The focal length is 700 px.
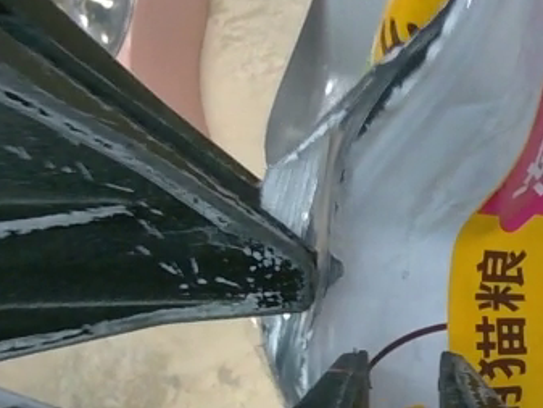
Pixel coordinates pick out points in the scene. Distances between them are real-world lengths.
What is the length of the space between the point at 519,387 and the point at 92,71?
0.120 meters

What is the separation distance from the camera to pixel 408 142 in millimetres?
142

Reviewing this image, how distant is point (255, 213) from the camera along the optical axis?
0.130 metres

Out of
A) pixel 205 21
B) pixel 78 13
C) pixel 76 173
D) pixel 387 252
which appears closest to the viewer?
pixel 76 173

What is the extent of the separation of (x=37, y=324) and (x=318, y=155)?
0.060m

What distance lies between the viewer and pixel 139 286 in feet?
0.439

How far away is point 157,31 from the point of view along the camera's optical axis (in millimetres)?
507

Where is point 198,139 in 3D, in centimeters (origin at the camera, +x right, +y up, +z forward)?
(-1.2, 1.1, 13.0)

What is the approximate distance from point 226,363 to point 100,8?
0.277 metres

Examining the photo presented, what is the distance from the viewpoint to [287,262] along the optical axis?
0.426 ft

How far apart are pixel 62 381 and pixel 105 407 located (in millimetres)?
61

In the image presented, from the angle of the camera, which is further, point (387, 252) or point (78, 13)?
point (78, 13)

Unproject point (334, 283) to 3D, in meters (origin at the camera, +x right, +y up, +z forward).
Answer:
(0.013, -0.017, 0.146)

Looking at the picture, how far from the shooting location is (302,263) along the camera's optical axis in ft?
0.429

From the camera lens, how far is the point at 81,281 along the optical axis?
0.134 metres

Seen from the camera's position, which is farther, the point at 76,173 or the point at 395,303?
the point at 395,303

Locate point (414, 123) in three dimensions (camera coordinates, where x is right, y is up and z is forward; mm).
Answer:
(29, 16, 140)

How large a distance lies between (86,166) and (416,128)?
62 millimetres

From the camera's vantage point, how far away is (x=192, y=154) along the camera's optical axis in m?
0.128

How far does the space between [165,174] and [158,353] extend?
0.475 meters

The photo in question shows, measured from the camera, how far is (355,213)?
14.5 centimetres

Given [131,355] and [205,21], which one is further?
[131,355]

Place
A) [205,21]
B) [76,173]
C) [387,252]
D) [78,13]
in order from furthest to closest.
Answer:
[78,13] → [205,21] → [387,252] → [76,173]
